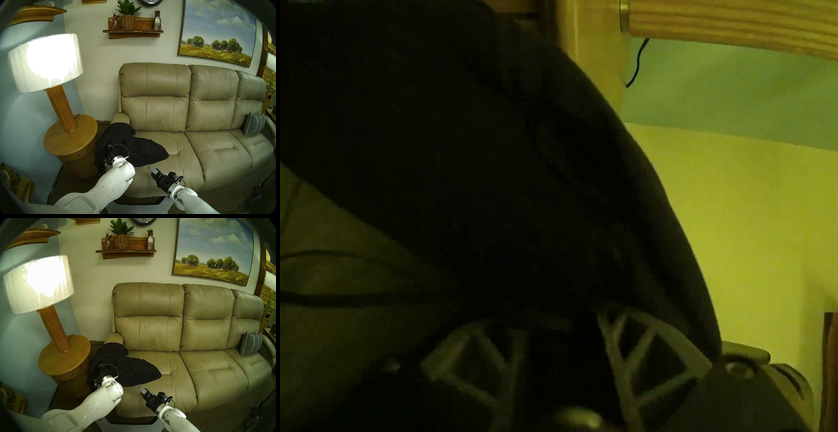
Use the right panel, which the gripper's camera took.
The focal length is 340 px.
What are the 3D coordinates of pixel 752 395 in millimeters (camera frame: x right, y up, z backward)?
(42, -39, -68)

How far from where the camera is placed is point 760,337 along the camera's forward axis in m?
0.96

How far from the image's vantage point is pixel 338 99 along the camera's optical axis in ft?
0.33

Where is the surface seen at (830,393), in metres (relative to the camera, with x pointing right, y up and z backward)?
(0.794, -0.526, -0.840)

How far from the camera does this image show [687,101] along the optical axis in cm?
108.5

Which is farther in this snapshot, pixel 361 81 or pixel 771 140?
pixel 771 140

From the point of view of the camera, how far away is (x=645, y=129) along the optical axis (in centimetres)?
126.6

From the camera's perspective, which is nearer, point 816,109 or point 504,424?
point 504,424

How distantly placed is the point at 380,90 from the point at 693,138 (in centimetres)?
126.9

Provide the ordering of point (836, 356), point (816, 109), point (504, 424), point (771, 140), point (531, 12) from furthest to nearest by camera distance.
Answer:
1. point (771, 140)
2. point (816, 109)
3. point (836, 356)
4. point (531, 12)
5. point (504, 424)

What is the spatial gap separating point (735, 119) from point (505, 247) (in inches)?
47.83

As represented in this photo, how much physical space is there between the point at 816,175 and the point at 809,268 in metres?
0.35

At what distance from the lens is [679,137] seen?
1.23 m

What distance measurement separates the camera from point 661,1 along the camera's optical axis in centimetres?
37.0

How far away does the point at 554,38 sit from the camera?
23.6 cm

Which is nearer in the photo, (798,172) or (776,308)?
(776,308)

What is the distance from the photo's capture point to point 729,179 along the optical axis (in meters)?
1.14

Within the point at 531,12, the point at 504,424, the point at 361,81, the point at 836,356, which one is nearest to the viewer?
the point at 504,424

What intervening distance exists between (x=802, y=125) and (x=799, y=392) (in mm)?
903

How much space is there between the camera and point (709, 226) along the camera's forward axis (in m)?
1.10

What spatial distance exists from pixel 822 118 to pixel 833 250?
0.44 m

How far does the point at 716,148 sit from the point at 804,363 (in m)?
0.77

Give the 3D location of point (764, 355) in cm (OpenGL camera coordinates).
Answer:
(40.9, -27.8, -62.3)
